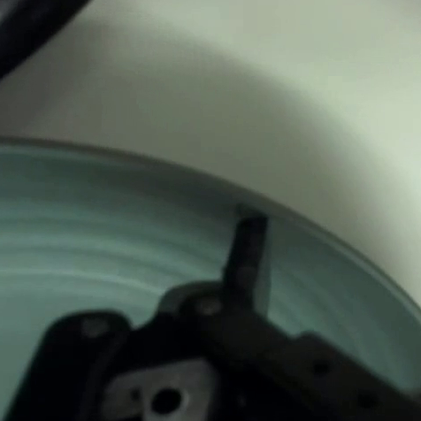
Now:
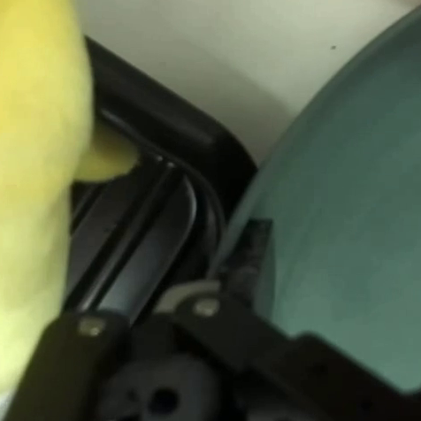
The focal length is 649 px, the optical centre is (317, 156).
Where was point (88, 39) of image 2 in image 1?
out of view
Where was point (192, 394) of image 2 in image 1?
on the gripper
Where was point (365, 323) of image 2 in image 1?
out of view
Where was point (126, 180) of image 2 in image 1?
out of view
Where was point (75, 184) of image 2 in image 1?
out of view
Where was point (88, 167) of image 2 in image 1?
out of view
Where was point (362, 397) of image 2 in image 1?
on the gripper
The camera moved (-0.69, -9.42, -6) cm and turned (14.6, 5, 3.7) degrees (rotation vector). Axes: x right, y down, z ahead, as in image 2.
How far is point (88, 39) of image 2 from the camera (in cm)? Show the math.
Match in image 1: out of view, so can't triangulate
Depth by eye ~ 15.7 cm
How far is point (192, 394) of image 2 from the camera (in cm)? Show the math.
Match in image 1: it moves with the camera, so can't triangulate
Depth by eye ~ 11.5 cm
